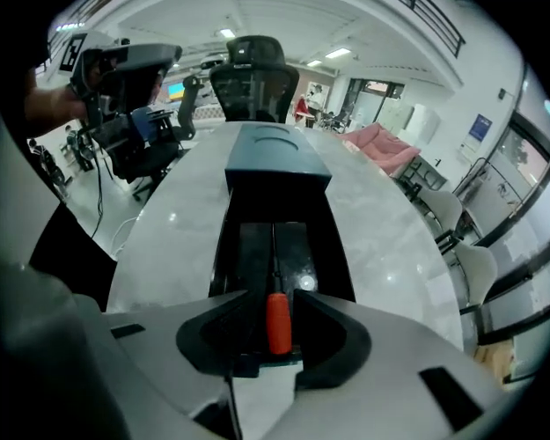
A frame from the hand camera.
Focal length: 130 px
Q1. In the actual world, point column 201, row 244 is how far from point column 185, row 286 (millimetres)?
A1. 57 mm

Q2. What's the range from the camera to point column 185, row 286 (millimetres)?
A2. 127 mm

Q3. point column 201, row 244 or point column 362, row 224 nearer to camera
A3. point column 201, row 244

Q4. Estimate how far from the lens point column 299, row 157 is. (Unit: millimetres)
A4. 194 mm

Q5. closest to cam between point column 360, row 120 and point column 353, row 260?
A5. point column 353, row 260

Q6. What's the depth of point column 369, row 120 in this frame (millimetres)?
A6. 3127 mm

